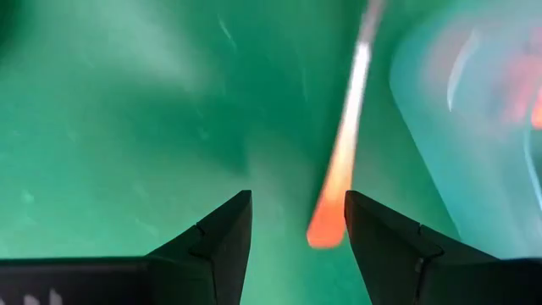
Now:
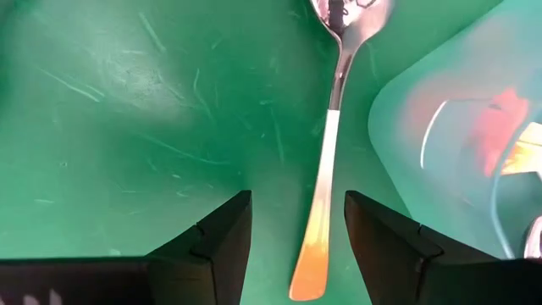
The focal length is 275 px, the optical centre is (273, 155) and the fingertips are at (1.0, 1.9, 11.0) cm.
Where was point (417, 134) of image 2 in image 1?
[442, 77]
